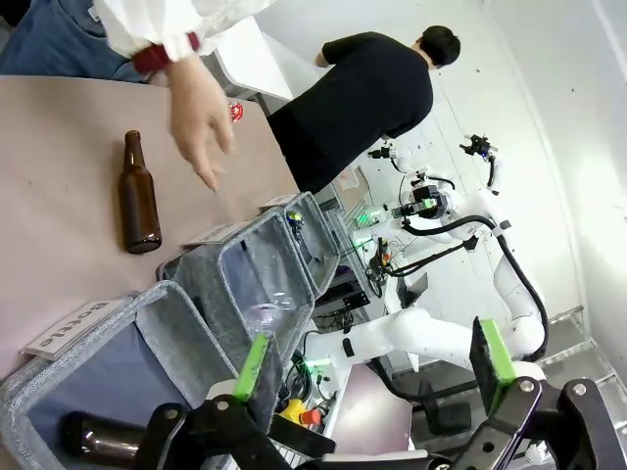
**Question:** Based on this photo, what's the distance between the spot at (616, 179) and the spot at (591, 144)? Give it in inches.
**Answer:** 15.2 in.

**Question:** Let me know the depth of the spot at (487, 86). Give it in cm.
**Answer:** 302.5 cm.

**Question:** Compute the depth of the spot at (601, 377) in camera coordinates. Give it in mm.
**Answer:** 2417 mm.

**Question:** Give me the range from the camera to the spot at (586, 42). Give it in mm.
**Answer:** 1633 mm.

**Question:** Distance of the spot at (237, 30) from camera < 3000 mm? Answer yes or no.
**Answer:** Yes.

